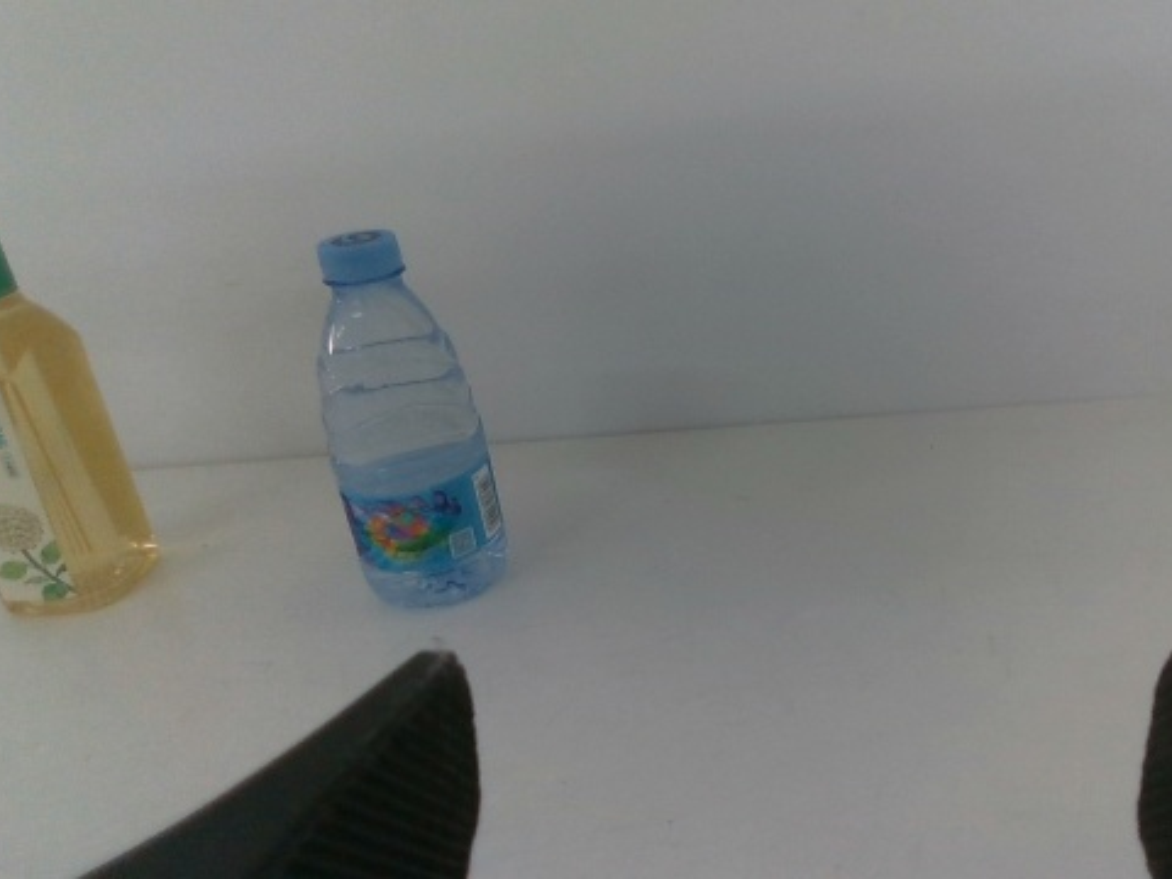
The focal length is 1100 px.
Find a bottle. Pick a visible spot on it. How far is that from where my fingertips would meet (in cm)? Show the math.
Where the fingertips would meet: pixel (803, 743), depth ~ 11.9 cm
Bottle: pixel (401, 418), depth ~ 47.5 cm
Ahead = object depth - fingertip depth = 47.5 - 11.9 = 35.6 cm
Right of the fingertips ~ -15.1 cm
Down from the fingertips ~ -4.3 cm
Distance = sqrt(ahead**2 + right**2 + down**2) = sqrt(35.6**2 + (-15.1)**2 + (-4.3)**2) = 38.9 cm
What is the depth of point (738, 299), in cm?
62.8
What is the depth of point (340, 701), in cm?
44.7
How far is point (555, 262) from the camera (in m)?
0.62
